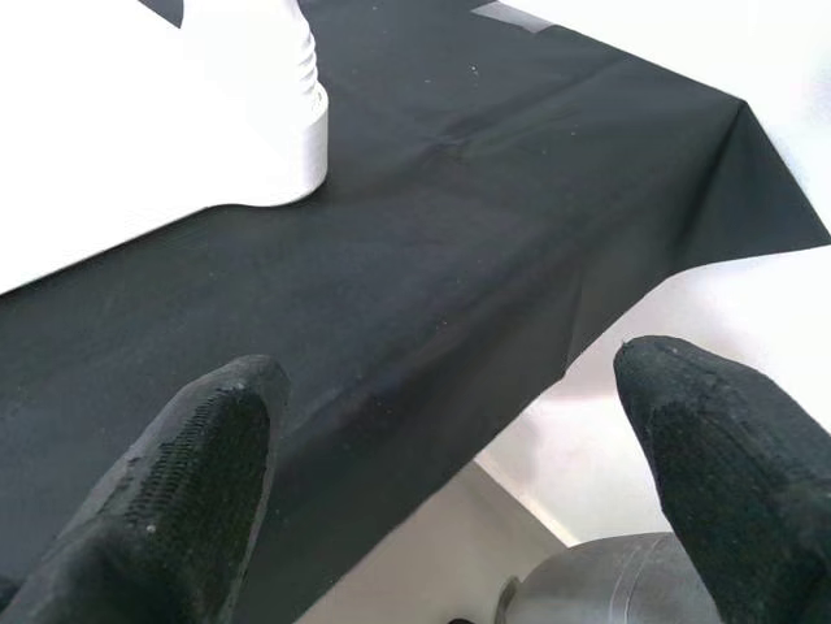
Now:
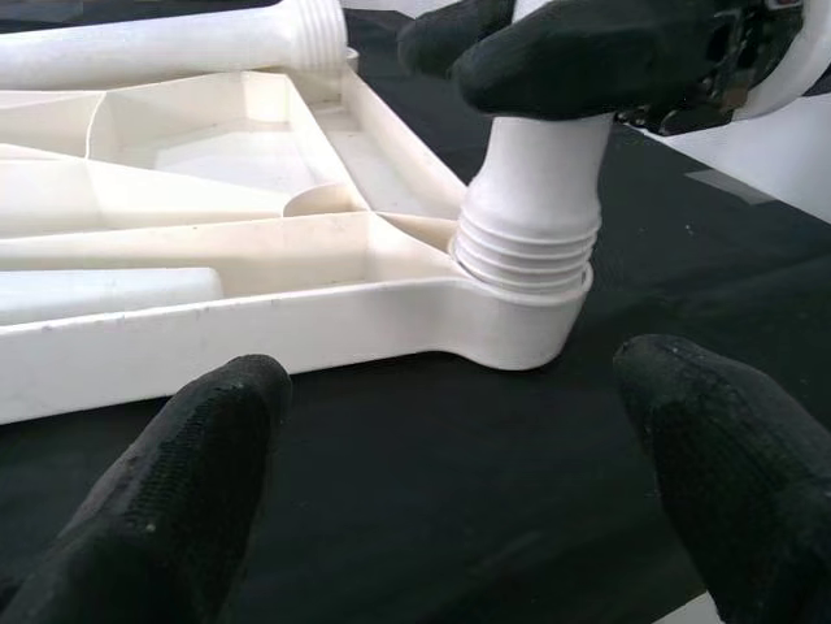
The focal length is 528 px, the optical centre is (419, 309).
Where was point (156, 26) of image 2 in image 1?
out of view
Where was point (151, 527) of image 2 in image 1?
on the gripper
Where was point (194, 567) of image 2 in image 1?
on the gripper
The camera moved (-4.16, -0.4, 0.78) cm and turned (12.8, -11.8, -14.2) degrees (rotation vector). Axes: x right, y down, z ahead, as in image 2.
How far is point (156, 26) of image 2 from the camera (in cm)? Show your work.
In image 1: out of view, so can't triangulate
Depth by eye ≈ 33.7 cm
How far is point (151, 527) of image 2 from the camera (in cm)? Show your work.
In image 1: it moves with the camera, so can't triangulate
Depth by eye ≈ 5.8 cm
